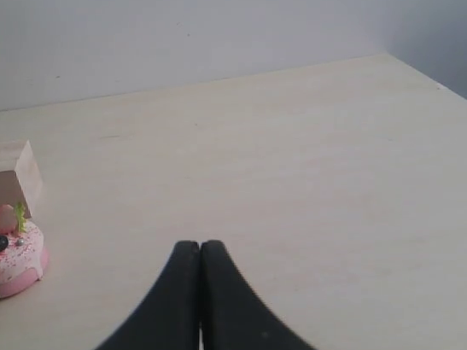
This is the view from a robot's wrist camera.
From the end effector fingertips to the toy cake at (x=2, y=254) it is 0.26m.
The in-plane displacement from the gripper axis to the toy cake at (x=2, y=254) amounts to 0.15m to the left and 0.12m down.
